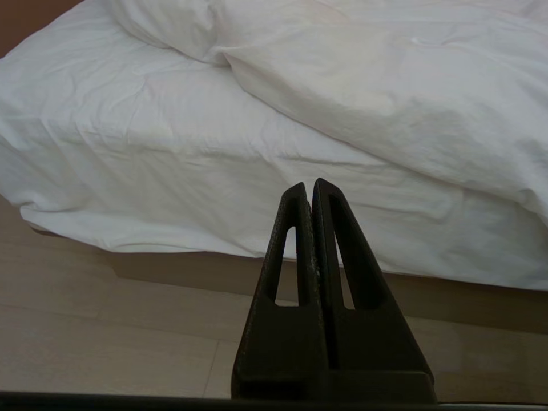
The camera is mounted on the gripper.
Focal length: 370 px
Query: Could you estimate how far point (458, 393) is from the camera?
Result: approx. 803 millimeters
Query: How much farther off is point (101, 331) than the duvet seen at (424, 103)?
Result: approx. 455 millimeters
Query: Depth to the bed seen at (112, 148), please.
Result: approx. 629 millimeters
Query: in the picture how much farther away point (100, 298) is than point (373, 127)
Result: approx. 495 millimeters
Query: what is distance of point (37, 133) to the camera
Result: approx. 649 millimeters
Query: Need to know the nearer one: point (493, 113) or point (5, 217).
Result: point (493, 113)
